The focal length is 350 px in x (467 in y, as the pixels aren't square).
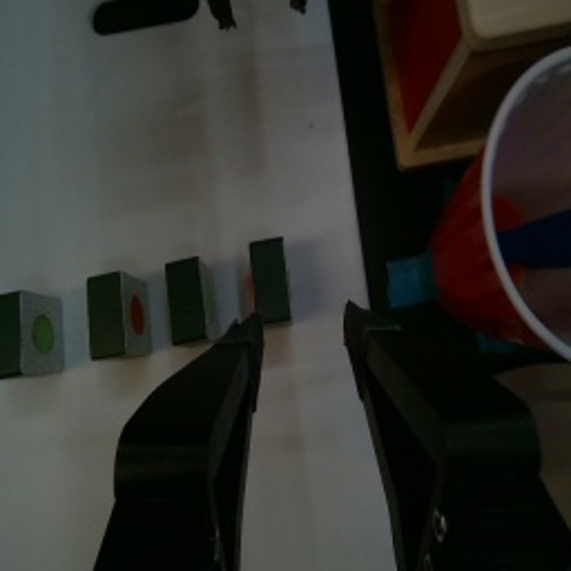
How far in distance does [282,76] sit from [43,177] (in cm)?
17.8

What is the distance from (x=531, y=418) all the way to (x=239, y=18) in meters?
0.266

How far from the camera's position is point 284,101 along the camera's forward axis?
250 millimetres

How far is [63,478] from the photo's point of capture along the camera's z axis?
22.1 cm

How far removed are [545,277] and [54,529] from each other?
12.20 inches

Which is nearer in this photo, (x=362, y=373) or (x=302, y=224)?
(x=362, y=373)

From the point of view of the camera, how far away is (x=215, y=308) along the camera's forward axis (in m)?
0.227

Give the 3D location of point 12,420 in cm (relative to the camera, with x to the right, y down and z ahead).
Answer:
(-18.1, 6.6, 22.6)

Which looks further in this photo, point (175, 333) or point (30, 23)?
point (30, 23)

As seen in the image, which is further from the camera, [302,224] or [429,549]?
[302,224]

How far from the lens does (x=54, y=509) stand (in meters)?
0.219

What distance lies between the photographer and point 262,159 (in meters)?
0.245

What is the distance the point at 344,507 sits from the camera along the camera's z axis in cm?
21.7

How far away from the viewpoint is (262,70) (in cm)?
25.3

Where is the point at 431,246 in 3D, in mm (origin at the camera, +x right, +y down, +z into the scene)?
(95, -20, 230)

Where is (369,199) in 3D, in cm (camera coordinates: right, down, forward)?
(5.6, -4.5, 24.0)

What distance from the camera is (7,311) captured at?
0.198 metres

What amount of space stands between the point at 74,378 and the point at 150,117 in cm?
14.5

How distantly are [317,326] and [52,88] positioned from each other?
233mm

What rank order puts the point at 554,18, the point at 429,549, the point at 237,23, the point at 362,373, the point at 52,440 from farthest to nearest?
the point at 237,23 > the point at 52,440 > the point at 554,18 > the point at 362,373 > the point at 429,549

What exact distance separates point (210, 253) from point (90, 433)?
11.7 cm

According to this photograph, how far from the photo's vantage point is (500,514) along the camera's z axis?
0.220 ft

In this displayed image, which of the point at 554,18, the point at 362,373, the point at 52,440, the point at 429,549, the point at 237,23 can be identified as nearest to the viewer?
the point at 429,549
